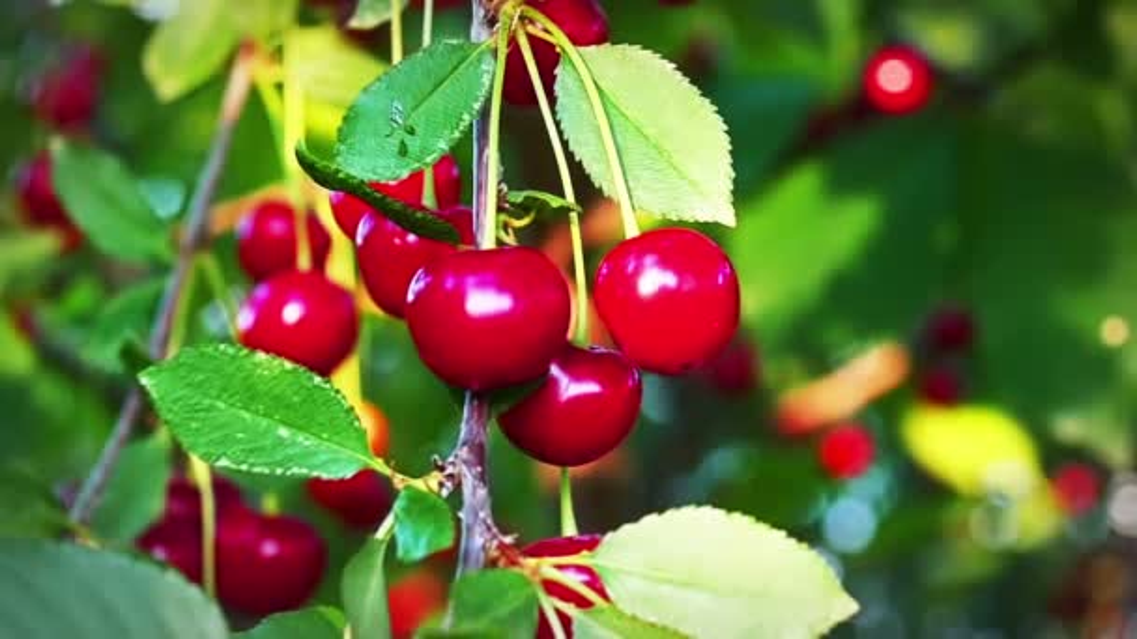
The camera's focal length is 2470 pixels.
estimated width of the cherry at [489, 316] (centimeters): 2.1
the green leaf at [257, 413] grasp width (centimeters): 1.5
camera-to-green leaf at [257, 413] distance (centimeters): 32.2
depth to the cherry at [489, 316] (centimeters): 31.9
